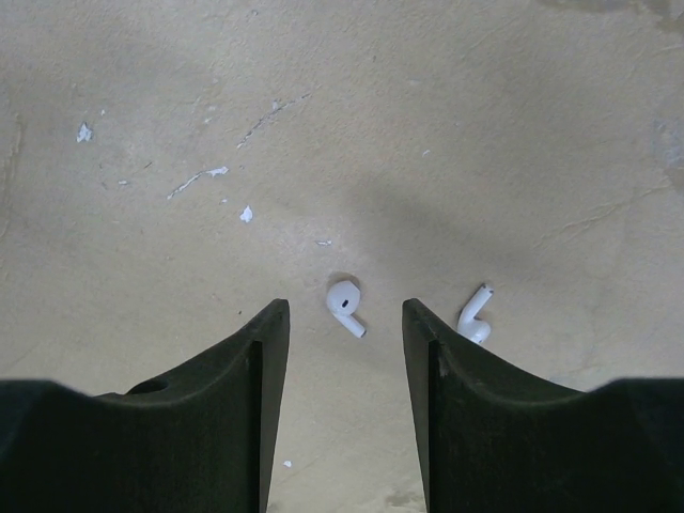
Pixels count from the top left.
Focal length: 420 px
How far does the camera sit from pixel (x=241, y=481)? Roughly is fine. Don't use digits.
Eight centimetres

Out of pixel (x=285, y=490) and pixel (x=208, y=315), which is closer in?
Pixel (x=208, y=315)

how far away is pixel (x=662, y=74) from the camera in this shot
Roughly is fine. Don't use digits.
Sixteen centimetres

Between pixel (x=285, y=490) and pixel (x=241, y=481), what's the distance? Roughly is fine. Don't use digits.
Twenty-two centimetres

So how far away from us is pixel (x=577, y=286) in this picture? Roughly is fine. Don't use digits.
Twenty-one centimetres

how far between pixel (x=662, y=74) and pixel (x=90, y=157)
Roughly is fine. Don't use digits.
Twenty-three centimetres

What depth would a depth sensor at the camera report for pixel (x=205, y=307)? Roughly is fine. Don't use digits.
Twenty-one centimetres

